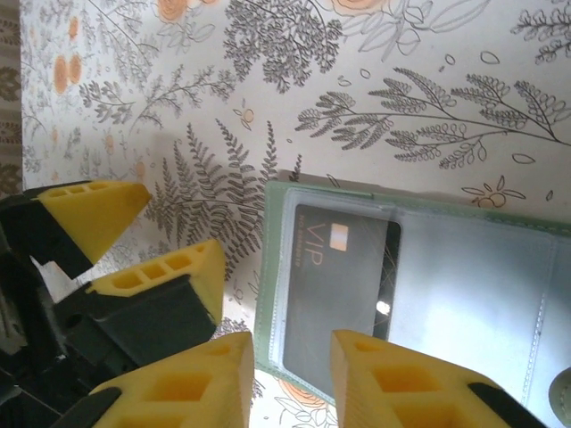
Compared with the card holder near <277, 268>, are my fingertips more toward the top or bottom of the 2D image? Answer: Bottom
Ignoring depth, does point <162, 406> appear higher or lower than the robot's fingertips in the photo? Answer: Lower
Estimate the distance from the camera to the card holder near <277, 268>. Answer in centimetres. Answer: Around 18.9cm
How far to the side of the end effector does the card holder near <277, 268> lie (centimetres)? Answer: 0.6cm to the left
